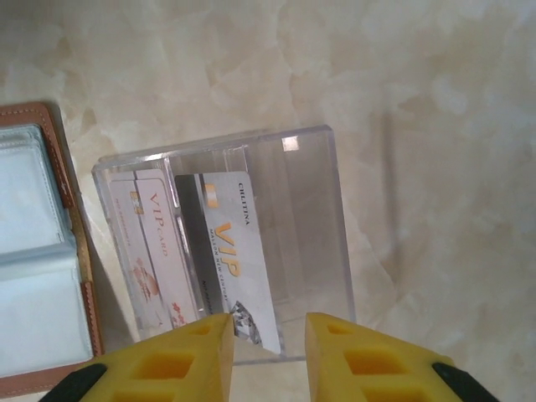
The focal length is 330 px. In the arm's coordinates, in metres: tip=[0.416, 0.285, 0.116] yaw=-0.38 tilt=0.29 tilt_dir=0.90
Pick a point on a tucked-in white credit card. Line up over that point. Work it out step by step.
Tucked-in white credit card: pixel (222, 225)
Where the gripper would land: (259, 266)
Error right in the image ~ -0.016 m
Error up in the image ~ 0.016 m
Image right, in the arm's axes = (cos(yaw), sin(yaw)) = (cos(-0.38), sin(-0.38)) = (0.929, -0.371)
Image up, in the arm's axes = (-sin(yaw), cos(yaw)) = (0.371, 0.929)
Move = error right * image right + error up * image up = -0.016 * (0.929, -0.371) + 0.016 * (0.371, 0.929) = (-0.009, 0.021) m
New position = tip + move = (0.416, 0.285) + (-0.009, 0.021) = (0.407, 0.306) m
Distance to move = sqrt((-0.009)**2 + 0.021**2) = 0.023 m
Lined up already (within 0.02 m)? 0.023 >= 0.02, so no
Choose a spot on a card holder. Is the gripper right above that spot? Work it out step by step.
Card holder: pixel (48, 334)
Where the gripper would land: (259, 266)
Error right in the image ~ -0.117 m
Error up in the image ~ -0.052 m
Image right, in the arm's axes = (cos(yaw), sin(yaw)) = (cos(-0.38), sin(-0.38)) = (0.929, -0.371)
Image up, in the arm's axes = (-sin(yaw), cos(yaw)) = (0.371, 0.929)
Move = error right * image right + error up * image up = -0.117 * (0.929, -0.371) + (-0.052) * (0.371, 0.929) = (-0.128, -0.005) m
New position = tip + move = (0.416, 0.285) + (-0.128, -0.005) = (0.288, 0.280) m
Distance to move = sqrt((-0.128)**2 + (-0.005)**2) = 0.128 m
Lined up (within 0.02 m)? 0.128 >= 0.02, so no
